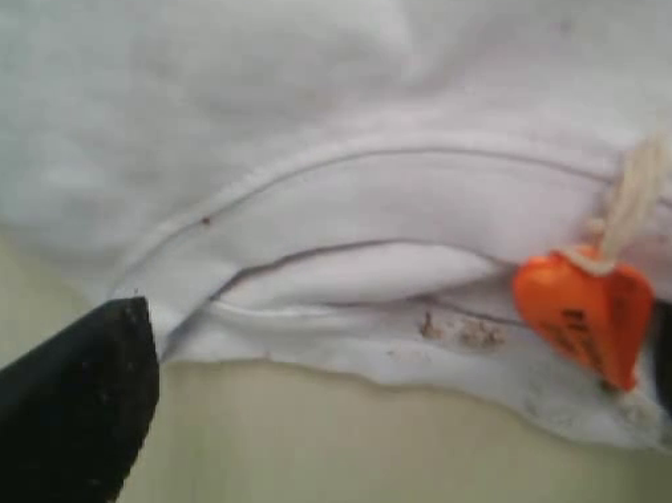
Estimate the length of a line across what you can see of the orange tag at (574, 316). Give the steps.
Real span ~ 2.0 cm
Opposite edges: (516, 303), (644, 332)
Apparent span = sqrt((644 - 516)**2 + (332 - 303)**2) = 131 px
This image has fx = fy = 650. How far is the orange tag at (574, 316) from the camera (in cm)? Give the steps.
Distance from the camera = focal length * real span / apparent span = 650 * 2.0 / 131 = 9.9 cm
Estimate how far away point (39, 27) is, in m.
0.131
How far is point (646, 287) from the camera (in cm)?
10.0
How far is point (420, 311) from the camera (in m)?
0.122
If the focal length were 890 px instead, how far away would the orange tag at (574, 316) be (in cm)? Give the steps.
Distance from the camera = focal length * real span / apparent span = 890 * 2.0 / 131 = 13.6 cm
